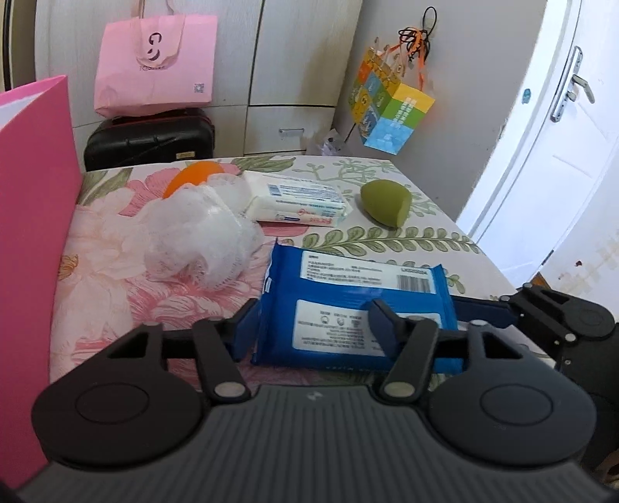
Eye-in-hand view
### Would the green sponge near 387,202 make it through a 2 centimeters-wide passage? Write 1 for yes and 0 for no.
0

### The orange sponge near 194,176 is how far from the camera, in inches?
~7.9 inches

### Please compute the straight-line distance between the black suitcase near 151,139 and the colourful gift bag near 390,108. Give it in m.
~0.576 meters

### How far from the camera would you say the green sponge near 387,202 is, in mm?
~242 millimeters

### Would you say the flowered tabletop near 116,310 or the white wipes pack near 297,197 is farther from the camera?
The white wipes pack

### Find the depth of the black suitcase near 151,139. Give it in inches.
~23.1 inches

